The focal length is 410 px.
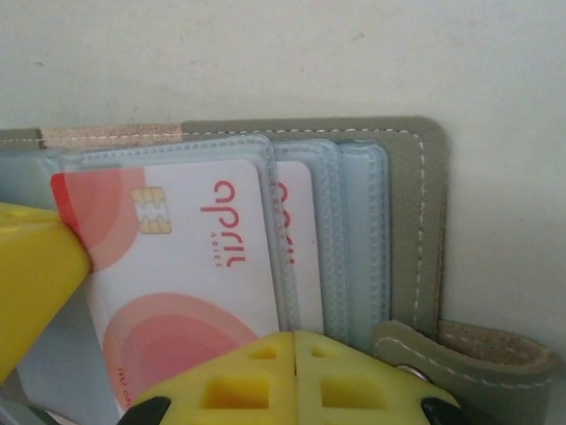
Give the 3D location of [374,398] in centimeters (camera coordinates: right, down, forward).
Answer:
(1.6, 3.3, 7.2)

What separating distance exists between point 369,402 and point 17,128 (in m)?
0.164

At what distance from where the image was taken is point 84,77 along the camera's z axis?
0.130 metres

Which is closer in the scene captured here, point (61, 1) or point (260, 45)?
point (260, 45)

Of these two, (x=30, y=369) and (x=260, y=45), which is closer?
(x=260, y=45)

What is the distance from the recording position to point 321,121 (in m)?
0.088

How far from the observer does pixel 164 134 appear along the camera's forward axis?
0.366 feet

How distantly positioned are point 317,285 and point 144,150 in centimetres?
4.7

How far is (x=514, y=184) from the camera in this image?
0.070m

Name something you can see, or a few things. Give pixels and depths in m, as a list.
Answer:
- credit card [190, 270]: 0.094 m

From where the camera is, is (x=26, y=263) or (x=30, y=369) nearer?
(x=26, y=263)

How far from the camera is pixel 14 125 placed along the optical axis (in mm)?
162

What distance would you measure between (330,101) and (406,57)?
0.058 feet

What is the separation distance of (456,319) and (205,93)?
0.259 feet

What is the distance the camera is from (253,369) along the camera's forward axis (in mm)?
73

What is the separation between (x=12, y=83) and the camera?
156mm

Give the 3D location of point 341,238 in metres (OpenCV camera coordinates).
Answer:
(0.012, 0.005, 0.081)

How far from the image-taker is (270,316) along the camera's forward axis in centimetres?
9.1
